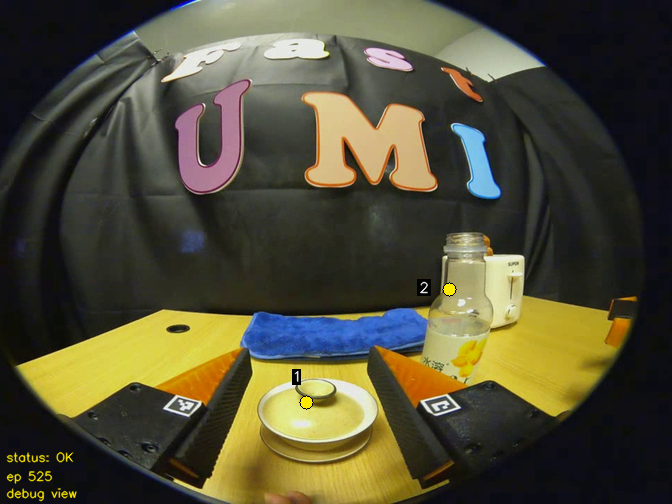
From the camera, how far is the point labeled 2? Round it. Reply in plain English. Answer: Depth: 17cm.
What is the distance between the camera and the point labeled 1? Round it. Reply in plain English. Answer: 13cm or so.
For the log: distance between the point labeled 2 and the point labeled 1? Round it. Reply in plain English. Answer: Estimated: 15cm.
